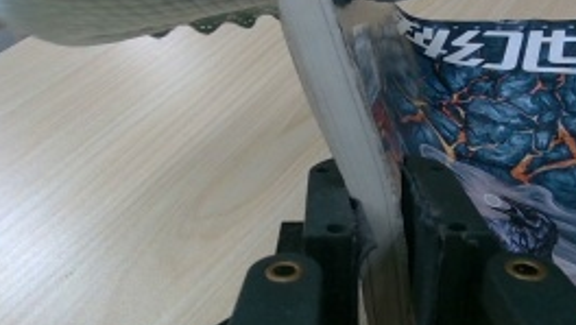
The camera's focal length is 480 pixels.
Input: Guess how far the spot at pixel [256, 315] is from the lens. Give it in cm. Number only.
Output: 6.2
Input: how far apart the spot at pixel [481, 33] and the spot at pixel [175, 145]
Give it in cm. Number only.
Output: 20.3
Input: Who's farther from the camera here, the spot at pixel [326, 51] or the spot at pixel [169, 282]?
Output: spot at pixel [169, 282]
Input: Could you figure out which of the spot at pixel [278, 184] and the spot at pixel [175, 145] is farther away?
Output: spot at pixel [175, 145]
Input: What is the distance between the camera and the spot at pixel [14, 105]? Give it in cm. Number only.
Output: 38.3
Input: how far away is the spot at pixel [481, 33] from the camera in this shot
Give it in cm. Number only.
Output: 29.1
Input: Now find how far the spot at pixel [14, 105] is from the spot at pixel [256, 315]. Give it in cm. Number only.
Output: 38.5
